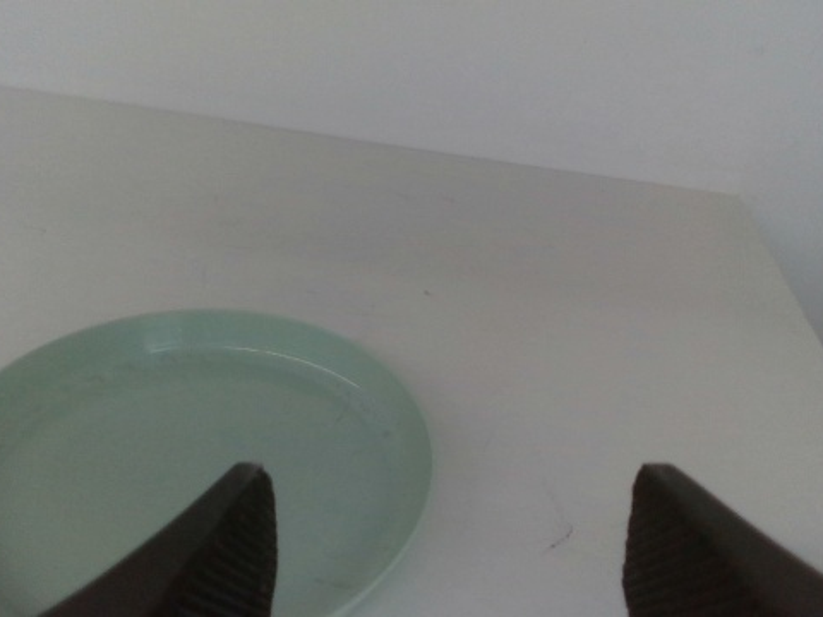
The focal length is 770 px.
Q: how far is the mint green bowl at (91, 439) off the gripper centerline, left or right in millimetres?
A: left by 142 mm
Q: Robot, how far forward along the tool axis is the mint green bowl at (91, 439) from your fingertips in millimetres?
A: 182 mm
